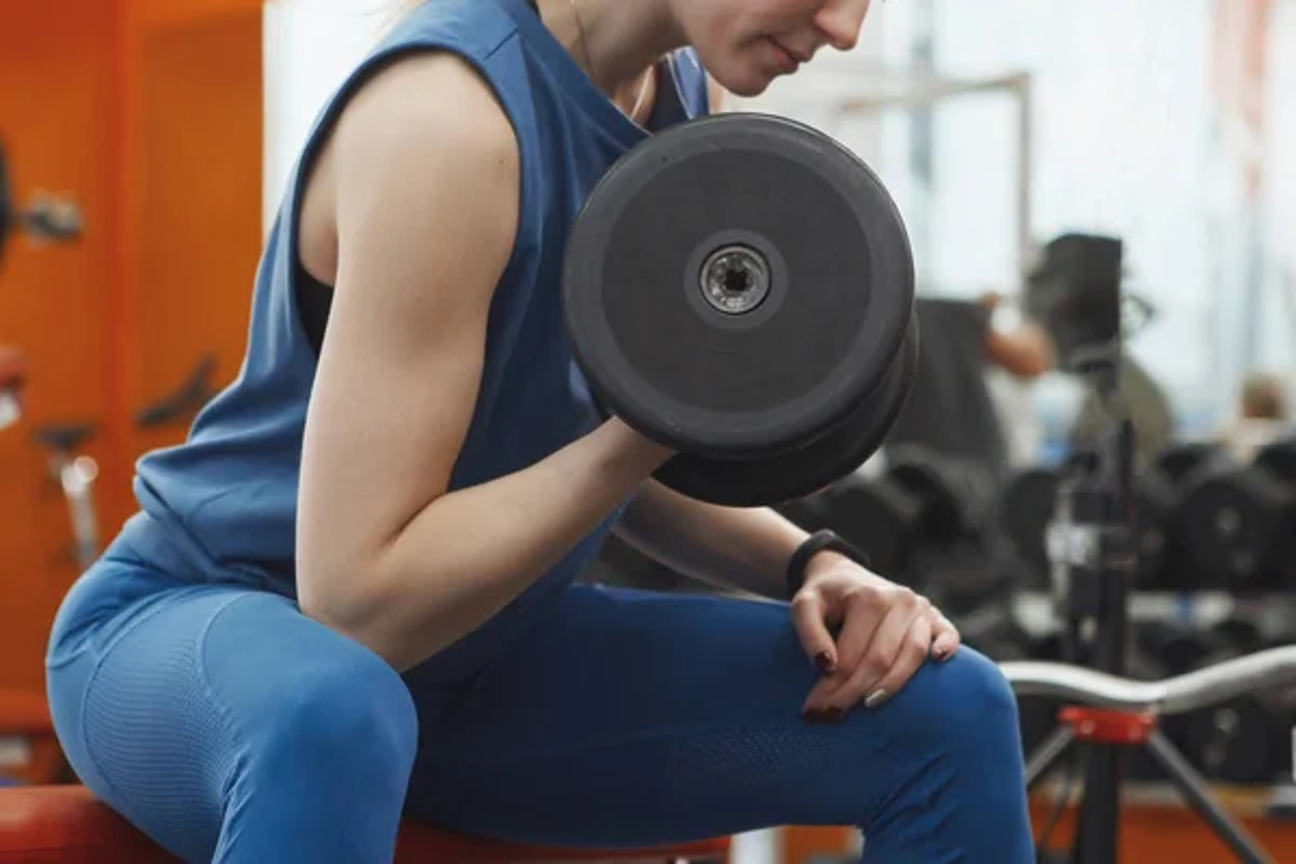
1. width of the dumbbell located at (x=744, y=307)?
0.6ft
